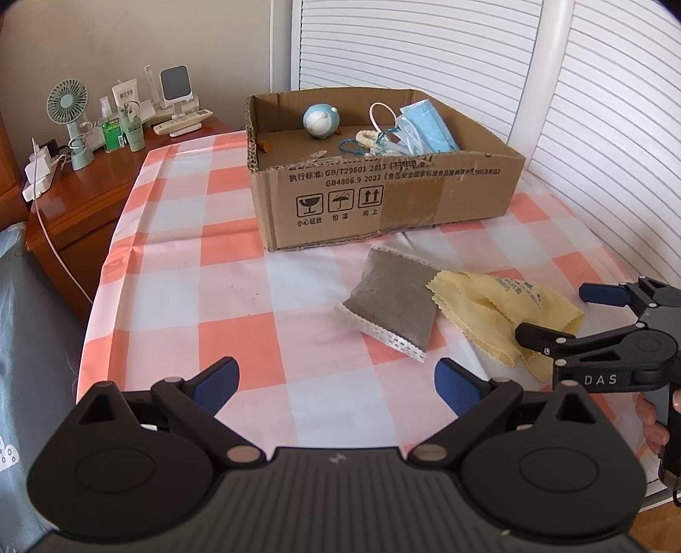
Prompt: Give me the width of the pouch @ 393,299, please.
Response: 0.057 m

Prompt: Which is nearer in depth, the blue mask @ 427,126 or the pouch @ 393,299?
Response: the pouch

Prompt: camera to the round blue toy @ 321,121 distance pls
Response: 0.353 m

